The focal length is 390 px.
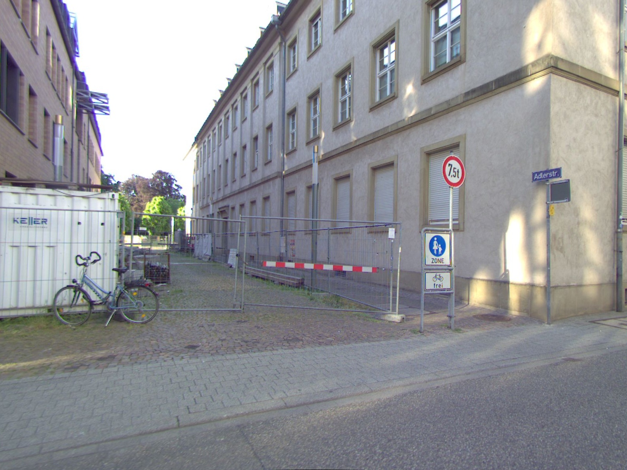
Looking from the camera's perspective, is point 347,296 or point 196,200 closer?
point 347,296

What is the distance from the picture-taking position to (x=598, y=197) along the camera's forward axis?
28.8 ft

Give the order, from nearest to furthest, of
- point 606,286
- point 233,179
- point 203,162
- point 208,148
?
point 606,286 → point 233,179 → point 208,148 → point 203,162

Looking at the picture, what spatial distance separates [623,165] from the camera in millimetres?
9681

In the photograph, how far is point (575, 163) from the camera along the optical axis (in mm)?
8357

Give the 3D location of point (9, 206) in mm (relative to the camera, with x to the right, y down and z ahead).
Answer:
(-5450, -484, 6994)

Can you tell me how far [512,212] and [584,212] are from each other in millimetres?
1649

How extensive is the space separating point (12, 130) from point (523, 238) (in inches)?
648

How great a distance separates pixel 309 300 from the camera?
803cm

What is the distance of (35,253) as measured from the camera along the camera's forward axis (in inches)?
283

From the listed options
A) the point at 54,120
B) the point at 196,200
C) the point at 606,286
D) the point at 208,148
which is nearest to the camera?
the point at 606,286

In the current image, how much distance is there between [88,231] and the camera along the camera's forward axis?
7.58 metres

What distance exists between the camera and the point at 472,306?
28.8 ft

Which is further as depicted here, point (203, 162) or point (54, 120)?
point (203, 162)

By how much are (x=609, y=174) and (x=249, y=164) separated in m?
21.2

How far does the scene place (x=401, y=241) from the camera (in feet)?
39.4

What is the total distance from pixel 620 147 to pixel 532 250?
14.0ft

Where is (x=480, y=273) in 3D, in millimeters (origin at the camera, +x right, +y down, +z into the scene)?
(4032, 892, 9236)

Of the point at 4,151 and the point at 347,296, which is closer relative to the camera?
the point at 347,296

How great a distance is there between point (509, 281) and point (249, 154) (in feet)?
69.1

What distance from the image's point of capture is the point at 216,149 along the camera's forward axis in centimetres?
3673

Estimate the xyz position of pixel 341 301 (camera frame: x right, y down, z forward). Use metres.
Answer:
(0.68, 1.54, 9.27)

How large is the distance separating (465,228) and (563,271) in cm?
232
